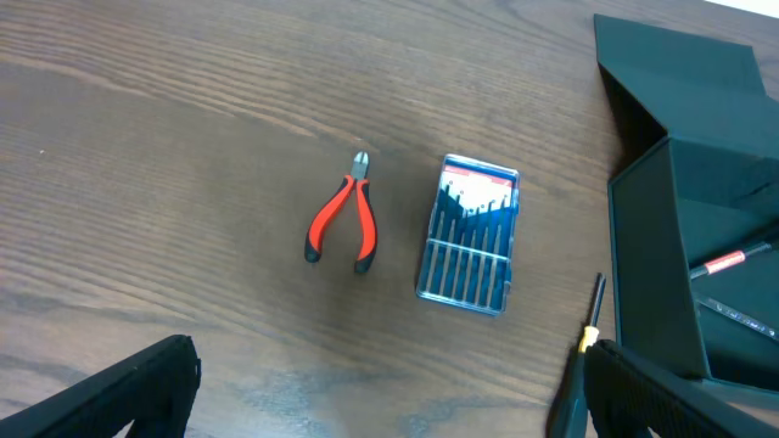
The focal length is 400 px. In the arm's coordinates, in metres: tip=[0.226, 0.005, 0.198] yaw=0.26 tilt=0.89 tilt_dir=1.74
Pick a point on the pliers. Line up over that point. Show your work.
Pliers: at (353, 180)
Spot straight below the gripper: (356, 385)
Gap right in the picture ≈ -0.010 m
Gap up in the picture ≈ 0.163 m
Picture right, in the arm's axes = (cos(yaw), sin(yaw)) = (cos(0.26), sin(0.26)) = (0.966, 0.257)
Picture up, in the arm's axes = (-sin(yaw), cos(yaw)) = (-0.257, 0.966)
Move = gap right * picture right + gap up * picture up = -0.010 * (0.966, 0.257) + 0.163 * (-0.257, 0.966) = (-0.052, 0.155) m
Goal = tip + move = (0.226, 0.005) + (-0.052, 0.155) = (0.174, 0.160) m
Length of the move = sqrt((-0.052)^2 + 0.155^2) = 0.163 m
Lined up before the move (within 0.02 m)? 0.163 >= 0.02, so no
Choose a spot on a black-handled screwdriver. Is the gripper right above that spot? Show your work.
Black-handled screwdriver: at (569, 408)
Spot straight below the gripper: (356, 385)
Gap right in the picture ≈ 0.156 m
Gap up in the picture ≈ -0.014 m
Picture right, in the arm's axes = (cos(yaw), sin(yaw)) = (cos(0.26), sin(0.26)) = (0.966, 0.257)
Picture up, in the arm's axes = (-sin(yaw), cos(yaw)) = (-0.257, 0.966)
Move = gap right * picture right + gap up * picture up = 0.156 * (0.966, 0.257) + (-0.014) * (-0.257, 0.966) = (0.154, 0.027) m
Goal = tip + move = (0.226, 0.005) + (0.154, 0.027) = (0.380, 0.032) m
Length of the move = sqrt(0.154^2 + 0.027^2) = 0.156 m
Lined up (within 0.02 m)? 0.156 >= 0.02, so no
